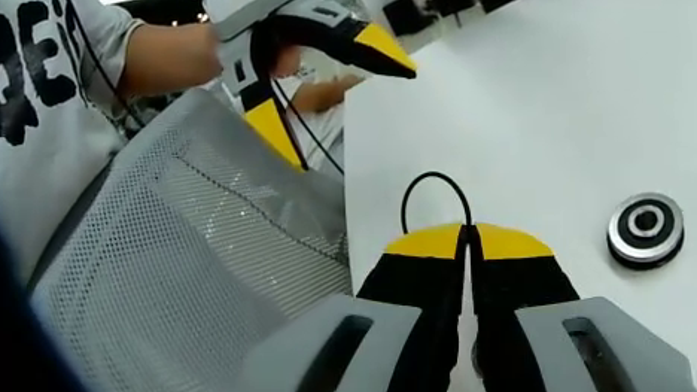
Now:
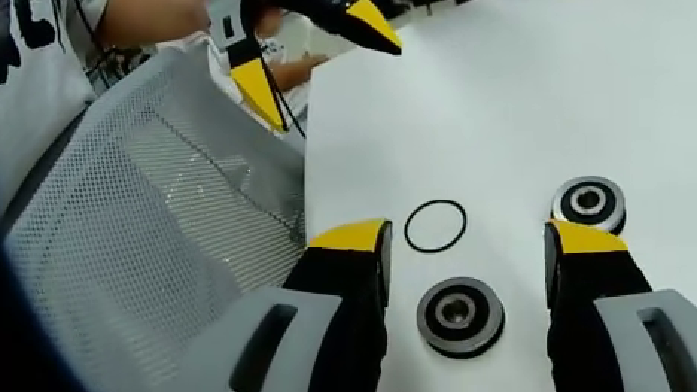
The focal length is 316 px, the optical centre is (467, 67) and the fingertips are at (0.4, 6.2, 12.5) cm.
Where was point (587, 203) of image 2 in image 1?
[645, 224]
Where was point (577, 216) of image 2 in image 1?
[635, 240]
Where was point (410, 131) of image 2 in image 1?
[448, 153]
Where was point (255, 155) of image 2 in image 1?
[290, 188]
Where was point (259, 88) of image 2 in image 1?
[275, 130]
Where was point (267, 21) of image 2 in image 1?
[283, 56]
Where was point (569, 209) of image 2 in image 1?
[627, 232]
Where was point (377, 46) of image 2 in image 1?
[391, 72]
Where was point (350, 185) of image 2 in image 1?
[391, 214]
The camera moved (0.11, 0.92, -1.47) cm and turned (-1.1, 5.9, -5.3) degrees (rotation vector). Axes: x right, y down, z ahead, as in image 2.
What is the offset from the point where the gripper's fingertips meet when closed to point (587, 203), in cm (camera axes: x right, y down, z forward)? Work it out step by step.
Same point in image 1: (645, 224)
Lens distortion: too large to triangulate
Depth by eye: about 15.3 cm
Right of the camera: about 6.5 cm
Down from the camera: about 7.4 cm
Offset = (right, down, depth) - fingertips = (6.5, 7.4, 15.3) - (0.4, 6.2, 12.5) = (6.1, 1.2, 2.8) cm
Is that point where the fingertips would close? no
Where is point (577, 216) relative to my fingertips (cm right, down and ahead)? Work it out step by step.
Same point in image 1: (635, 240)
Lens distortion: too large to triangulate
Depth by eye: about 14.7 cm
Right of the camera: about 5.8 cm
Down from the camera: about 7.9 cm
Offset = (right, down, depth) - fingertips = (5.8, 7.9, 14.7) - (0.4, 6.2, 12.5) = (5.4, 1.7, 2.2) cm
Is that point where the fingertips would close? no
